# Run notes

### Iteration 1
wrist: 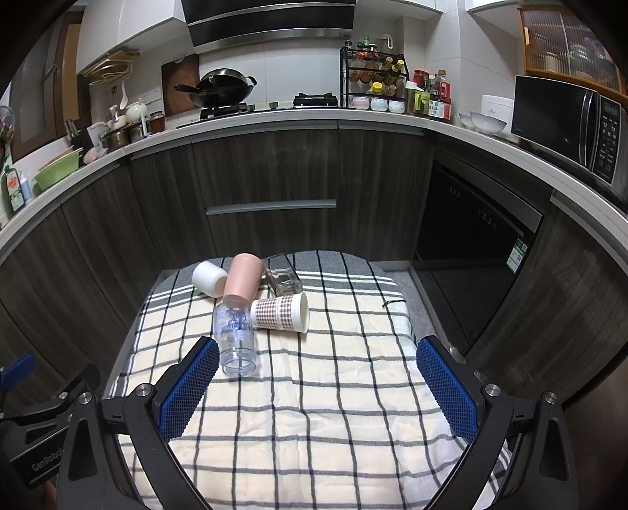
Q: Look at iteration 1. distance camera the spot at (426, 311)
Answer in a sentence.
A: The camera is separated from the spot at (426, 311) by 103.1 centimeters.

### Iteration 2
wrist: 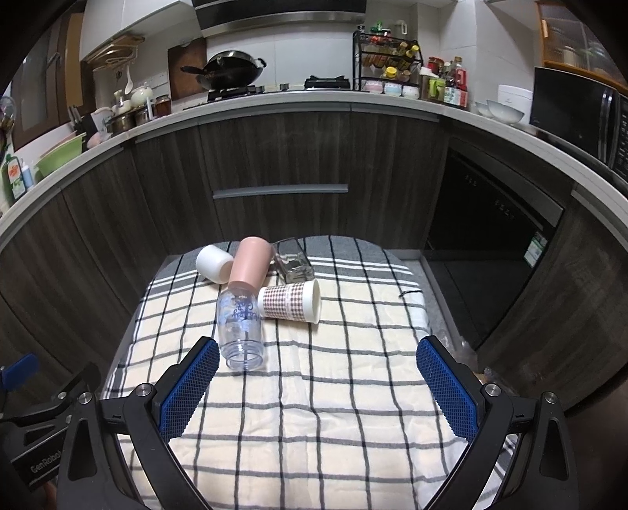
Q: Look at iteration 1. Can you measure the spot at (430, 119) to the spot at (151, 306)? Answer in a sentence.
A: From the spot at (430, 119) to the spot at (151, 306) it is 121.3 centimeters.

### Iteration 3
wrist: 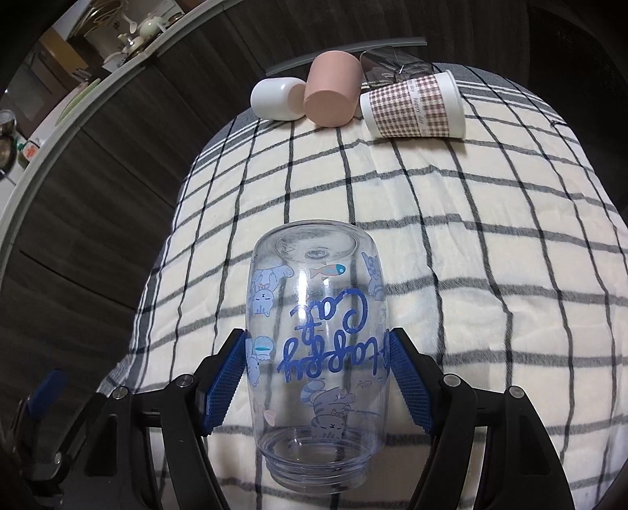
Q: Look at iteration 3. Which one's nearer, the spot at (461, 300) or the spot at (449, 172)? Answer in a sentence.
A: Of the spot at (461, 300) and the spot at (449, 172), nearest the camera position is the spot at (461, 300).
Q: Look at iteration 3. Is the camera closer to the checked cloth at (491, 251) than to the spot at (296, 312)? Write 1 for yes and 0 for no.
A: 0
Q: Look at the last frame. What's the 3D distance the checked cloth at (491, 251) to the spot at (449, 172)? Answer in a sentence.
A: In the real scene, the checked cloth at (491, 251) and the spot at (449, 172) are separated by 8.2 centimeters, point to point.
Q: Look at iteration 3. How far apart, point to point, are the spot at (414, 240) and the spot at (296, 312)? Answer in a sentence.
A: The spot at (296, 312) lies at a distance from the spot at (414, 240) of about 11.5 centimeters.
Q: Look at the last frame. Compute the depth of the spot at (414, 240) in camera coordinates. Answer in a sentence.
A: In camera coordinates, the spot at (414, 240) has a depth of 16.8 centimeters.
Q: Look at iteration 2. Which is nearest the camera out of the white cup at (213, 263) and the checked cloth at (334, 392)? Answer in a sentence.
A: When the white cup at (213, 263) and the checked cloth at (334, 392) are compared by distance to the camera, the closer is the checked cloth.
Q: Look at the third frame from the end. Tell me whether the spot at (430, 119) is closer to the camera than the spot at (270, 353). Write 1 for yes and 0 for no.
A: 0
